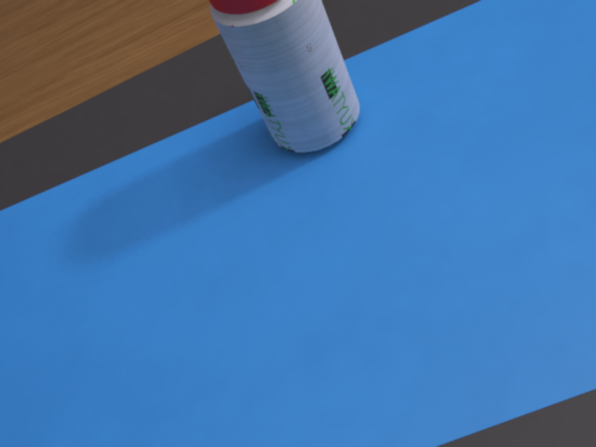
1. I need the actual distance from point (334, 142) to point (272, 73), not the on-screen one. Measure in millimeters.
That's roughly 75mm.
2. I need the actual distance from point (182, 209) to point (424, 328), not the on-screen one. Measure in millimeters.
That's roughly 207mm.
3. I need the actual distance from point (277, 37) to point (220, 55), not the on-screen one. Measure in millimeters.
That's roughly 203mm.
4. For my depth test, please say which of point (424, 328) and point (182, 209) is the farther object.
That's point (182, 209).
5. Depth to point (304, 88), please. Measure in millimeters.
490mm from the camera.
